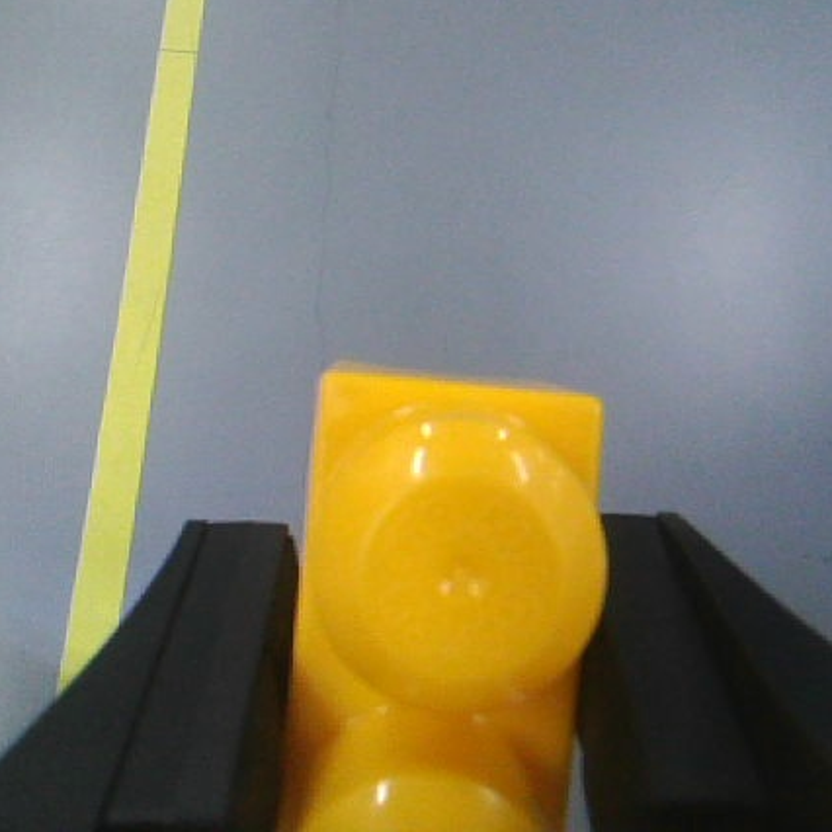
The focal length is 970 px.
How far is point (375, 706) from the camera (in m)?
0.109
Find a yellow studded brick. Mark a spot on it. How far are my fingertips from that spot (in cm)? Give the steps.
Where the fingertips would meet: at (432, 572), depth ≈ 12.0 cm
Yellow studded brick: at (463, 432), depth ≈ 10.6 cm
Forward = object depth - fingertip depth = 10.6 - 12.0 = -1.4 cm
Right of the fingertips ≈ 0.3 cm
Down from the fingertips ≈ -1.9 cm
Straight-line distance = √(forward² + right² + down²) = √((-1.4)² + 0.3² + (-1.9)²) = 2.4 cm
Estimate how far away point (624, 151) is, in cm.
133.1
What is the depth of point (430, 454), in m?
0.104
